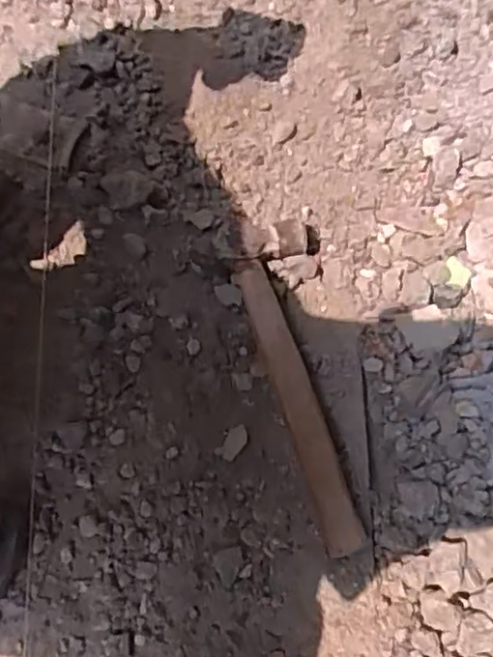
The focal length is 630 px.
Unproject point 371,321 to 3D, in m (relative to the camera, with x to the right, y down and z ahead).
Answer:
(0.121, -0.006, 0.599)

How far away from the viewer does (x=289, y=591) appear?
0.50 meters

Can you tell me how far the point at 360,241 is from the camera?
24.96 inches

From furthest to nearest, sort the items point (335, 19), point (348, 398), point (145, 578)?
point (335, 19) → point (348, 398) → point (145, 578)

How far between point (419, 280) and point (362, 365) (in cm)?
10.0

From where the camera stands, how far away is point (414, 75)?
0.70 meters

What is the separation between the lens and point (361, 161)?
671 millimetres

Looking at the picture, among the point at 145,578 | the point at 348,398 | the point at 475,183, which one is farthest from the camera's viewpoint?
the point at 475,183

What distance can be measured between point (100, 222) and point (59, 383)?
167 millimetres

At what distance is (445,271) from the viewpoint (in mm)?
602

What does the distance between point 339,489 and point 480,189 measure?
1.136 feet

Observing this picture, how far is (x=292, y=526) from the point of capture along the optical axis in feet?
1.71

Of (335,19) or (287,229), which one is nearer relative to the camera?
(287,229)

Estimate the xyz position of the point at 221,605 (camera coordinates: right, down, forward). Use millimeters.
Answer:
(-20, 230, 500)

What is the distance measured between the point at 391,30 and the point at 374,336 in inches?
13.89

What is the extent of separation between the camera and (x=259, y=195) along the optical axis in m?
0.67

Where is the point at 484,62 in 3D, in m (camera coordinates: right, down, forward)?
(0.256, -0.281, 0.690)

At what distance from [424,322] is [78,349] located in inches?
12.59

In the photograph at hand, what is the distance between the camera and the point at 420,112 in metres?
0.68

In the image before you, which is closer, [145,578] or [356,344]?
[145,578]

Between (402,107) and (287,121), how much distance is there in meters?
0.12

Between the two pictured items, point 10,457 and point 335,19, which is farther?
point 335,19

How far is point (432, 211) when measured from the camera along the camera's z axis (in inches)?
25.87
